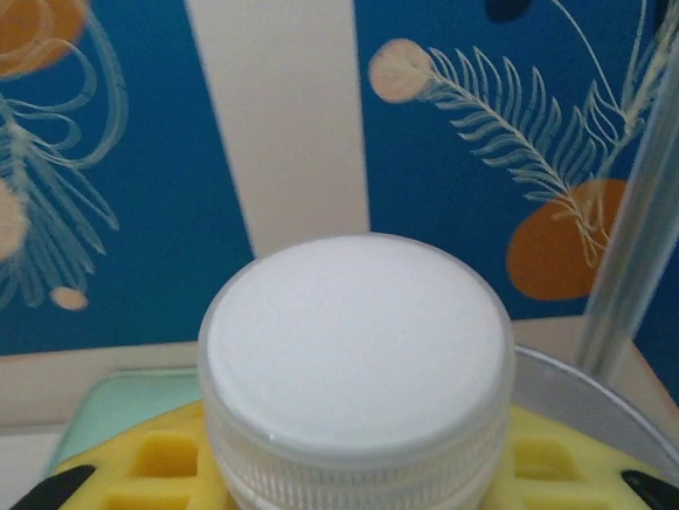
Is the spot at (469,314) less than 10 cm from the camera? Yes
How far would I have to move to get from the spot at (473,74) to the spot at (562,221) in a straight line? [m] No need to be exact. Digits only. 0.19
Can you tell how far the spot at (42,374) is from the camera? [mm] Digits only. 614
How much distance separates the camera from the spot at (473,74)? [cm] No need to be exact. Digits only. 37
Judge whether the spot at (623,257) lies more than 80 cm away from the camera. No
